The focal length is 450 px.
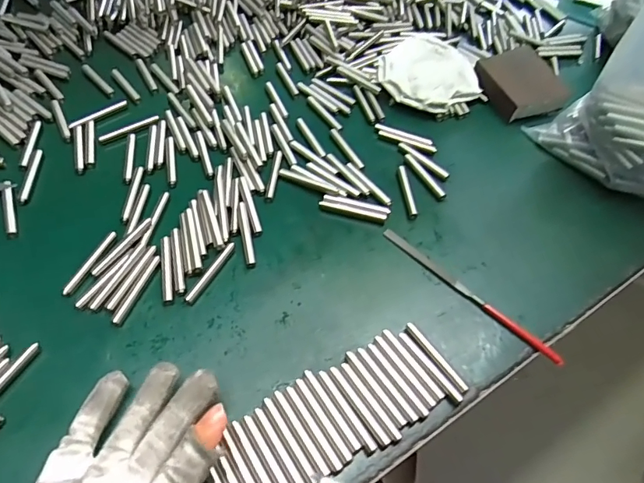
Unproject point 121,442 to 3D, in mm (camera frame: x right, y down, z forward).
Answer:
(-112, 112, 248)

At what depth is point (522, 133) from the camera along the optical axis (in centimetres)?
46.2

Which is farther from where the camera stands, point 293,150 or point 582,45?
point 582,45

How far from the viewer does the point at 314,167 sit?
1.349 feet

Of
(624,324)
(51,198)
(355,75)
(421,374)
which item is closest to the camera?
(421,374)

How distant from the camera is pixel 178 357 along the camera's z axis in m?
0.305

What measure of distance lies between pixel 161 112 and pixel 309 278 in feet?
0.782

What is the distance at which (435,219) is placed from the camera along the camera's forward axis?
39.3 centimetres

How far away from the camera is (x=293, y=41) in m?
0.532

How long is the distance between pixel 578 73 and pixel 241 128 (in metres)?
0.425

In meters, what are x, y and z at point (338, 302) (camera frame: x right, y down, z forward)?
(0.012, 0.046, 0.332)

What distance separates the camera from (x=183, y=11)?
557mm

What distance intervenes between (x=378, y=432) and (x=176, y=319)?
0.522 ft

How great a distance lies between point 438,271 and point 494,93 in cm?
23.2

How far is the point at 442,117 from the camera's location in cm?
47.3

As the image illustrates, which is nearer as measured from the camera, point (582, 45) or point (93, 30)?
point (93, 30)

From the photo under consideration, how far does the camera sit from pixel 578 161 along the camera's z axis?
0.424 meters

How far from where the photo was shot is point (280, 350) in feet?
1.018

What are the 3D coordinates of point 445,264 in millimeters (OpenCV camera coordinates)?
(101, 19, 366)

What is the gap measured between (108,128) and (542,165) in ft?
1.400

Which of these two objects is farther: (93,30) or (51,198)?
(93,30)

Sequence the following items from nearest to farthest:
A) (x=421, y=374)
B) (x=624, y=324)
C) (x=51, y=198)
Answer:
(x=421, y=374) < (x=51, y=198) < (x=624, y=324)

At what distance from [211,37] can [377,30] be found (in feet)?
0.653
